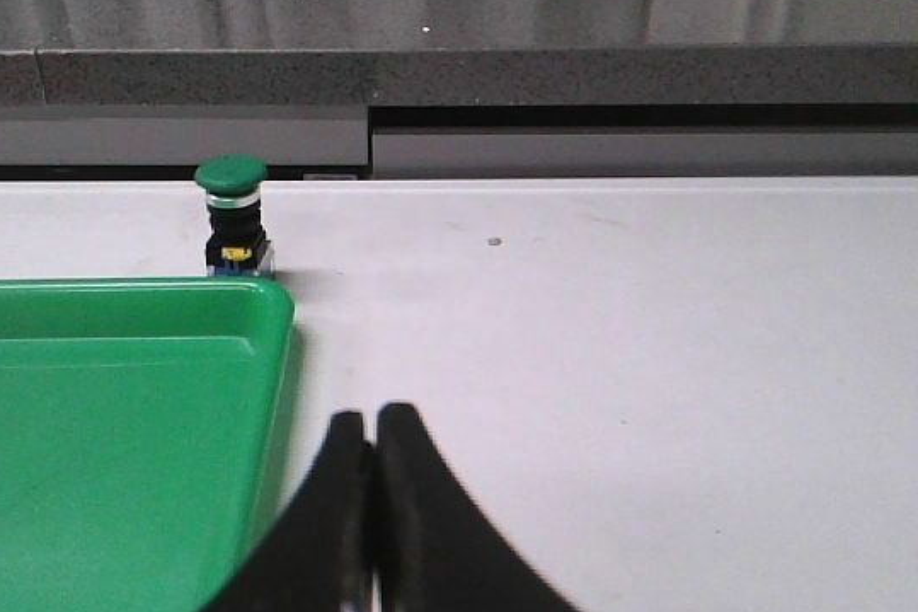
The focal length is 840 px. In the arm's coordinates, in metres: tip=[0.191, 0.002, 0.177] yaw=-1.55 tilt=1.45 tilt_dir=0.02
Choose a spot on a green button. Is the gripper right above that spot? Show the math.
Green button: at (230, 176)
Going straight down, the gripper lands: below the image
Offset right in the image ≈ -0.077 m
Offset up in the image ≈ 0.314 m
Image right, in the arm's axes = (cos(yaw), sin(yaw)) = (cos(-1.55), sin(-1.55)) = (0.021, -1.000)
Image up, in the arm's axes = (-sin(yaw), cos(yaw)) = (1.000, 0.021)
Move = offset right × image right + offset up × image up = -0.077 × (0.021, -1.000) + 0.314 × (1.000, 0.021) = (0.312, 0.084) m
Goal = tip + move = (0.191, 0.002) + (0.312, 0.084) = (0.503, 0.086) m
Distance to move = √(0.312² + 0.084²) = 0.323 m
Lined up (within 0.02 m)? 0.323 ≥ 0.02, so no
